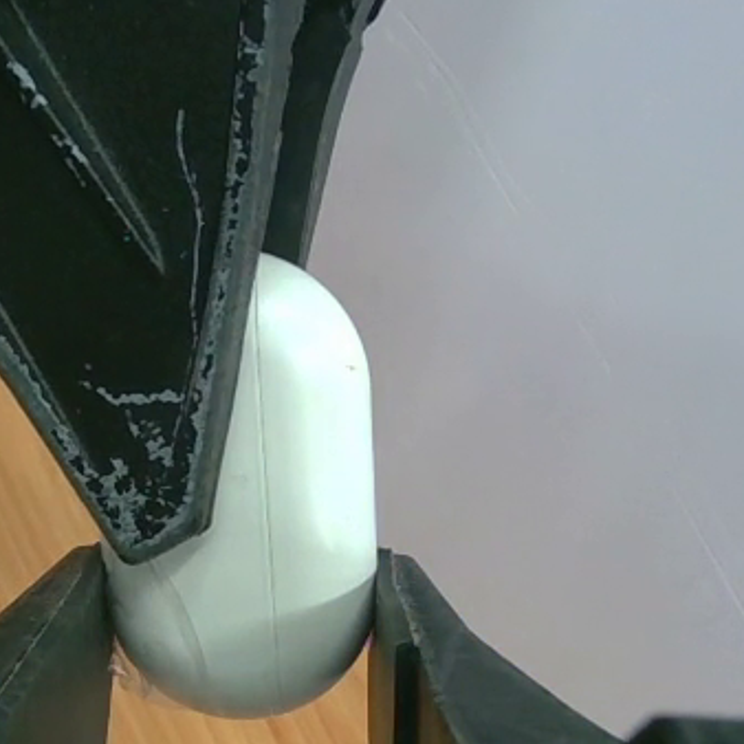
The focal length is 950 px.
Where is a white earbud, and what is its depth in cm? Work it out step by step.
Location: (245, 608)
Edge pixels: (180, 700), (364, 352)
Size in the image = √((364 − 180)² + (700 − 352)²) = 394 px
Real size ≈ 5.5 cm
Distance = focal length × real size / size in the image = 950 × 5.5 / 394 = 13.3 cm
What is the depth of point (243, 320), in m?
0.12
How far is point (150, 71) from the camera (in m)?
0.11
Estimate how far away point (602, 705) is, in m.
0.57
